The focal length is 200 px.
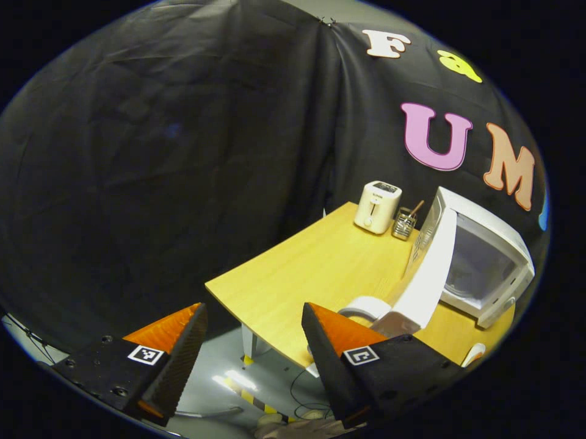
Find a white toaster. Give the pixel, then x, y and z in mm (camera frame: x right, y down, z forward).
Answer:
(377, 208), at (295, -45, 632)

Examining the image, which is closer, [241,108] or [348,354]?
[348,354]

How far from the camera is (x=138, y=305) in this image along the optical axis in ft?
1.304

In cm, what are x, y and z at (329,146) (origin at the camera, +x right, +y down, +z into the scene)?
(18.6, -39.2, 86.8)

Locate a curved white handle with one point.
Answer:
[364,308]

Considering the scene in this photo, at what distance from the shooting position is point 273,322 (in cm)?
30.2

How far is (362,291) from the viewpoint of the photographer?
0.408 meters

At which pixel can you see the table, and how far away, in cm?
(306, 274), 43.3 cm

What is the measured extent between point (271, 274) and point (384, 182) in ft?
2.365

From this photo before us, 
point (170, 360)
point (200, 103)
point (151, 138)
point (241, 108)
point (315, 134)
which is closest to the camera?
point (170, 360)

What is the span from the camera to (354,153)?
2.881ft

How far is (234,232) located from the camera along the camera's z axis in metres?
0.592

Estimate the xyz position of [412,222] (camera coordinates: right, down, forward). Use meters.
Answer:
(0.461, 0.011, 0.648)

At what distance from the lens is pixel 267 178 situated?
61.6 centimetres

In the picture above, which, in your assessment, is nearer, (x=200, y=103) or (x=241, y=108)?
(x=200, y=103)

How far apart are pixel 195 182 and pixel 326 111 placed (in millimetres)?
691

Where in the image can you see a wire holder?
[404,223]

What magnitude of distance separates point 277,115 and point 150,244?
22.71 inches

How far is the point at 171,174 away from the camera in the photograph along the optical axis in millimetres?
378

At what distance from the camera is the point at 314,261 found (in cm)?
47.8

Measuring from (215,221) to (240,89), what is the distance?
445 millimetres
